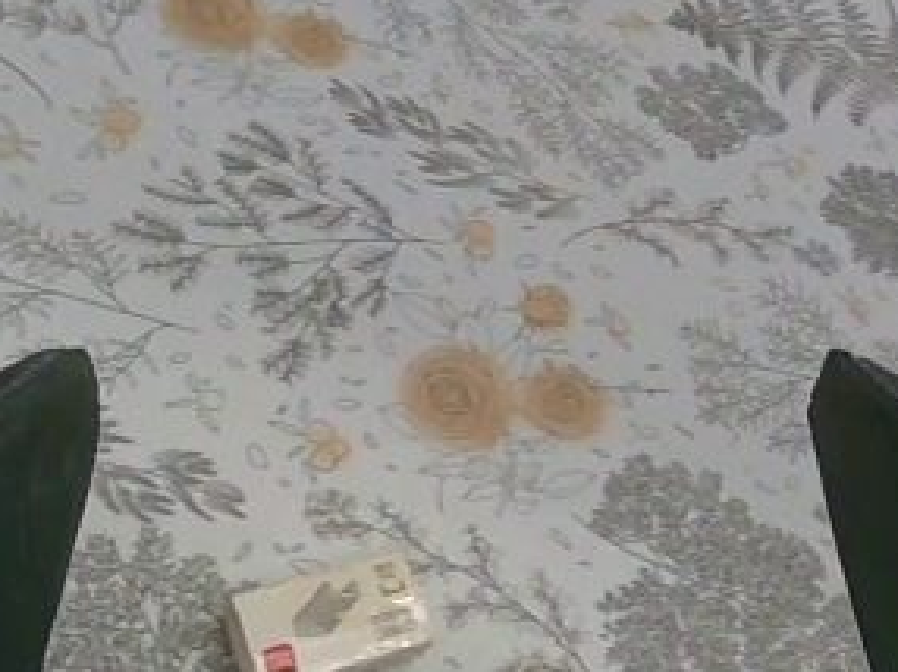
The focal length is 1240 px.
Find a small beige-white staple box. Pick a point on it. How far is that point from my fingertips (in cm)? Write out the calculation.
Where the fingertips would meet: pixel (457, 386), depth ≈ 14.9 cm
Small beige-white staple box: pixel (356, 617), depth ≈ 35.9 cm
Forward = object depth − fingertip depth = 35.9 − 14.9 = 21.0 cm
Right of the fingertips ≈ -3.1 cm
Down from the fingertips ≈ 9.3 cm
Distance = √(forward² + right² + down²) = √(21.0² + (-3.1)² + 9.3²) = 23.2 cm
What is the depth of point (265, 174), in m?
0.453
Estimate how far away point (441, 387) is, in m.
0.431
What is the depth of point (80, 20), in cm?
46.3
